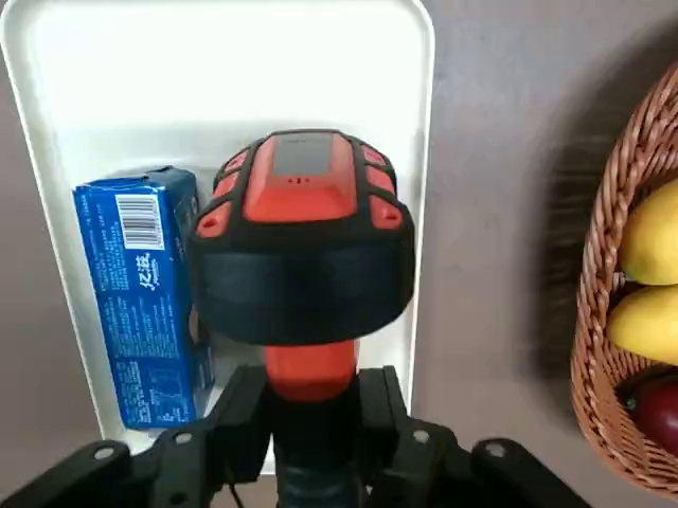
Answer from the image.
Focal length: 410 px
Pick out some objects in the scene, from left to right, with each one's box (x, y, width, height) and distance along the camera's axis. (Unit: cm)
1. white tray: [0, 0, 434, 452], 26.5 cm
2. blue box: [74, 167, 140, 262], 23.8 cm
3. brown wicker basket: [571, 65, 107, 435], 22.0 cm
4. yellow mango: [606, 286, 72, 79], 26.7 cm
5. yellow mango: [620, 180, 58, 106], 24.7 cm

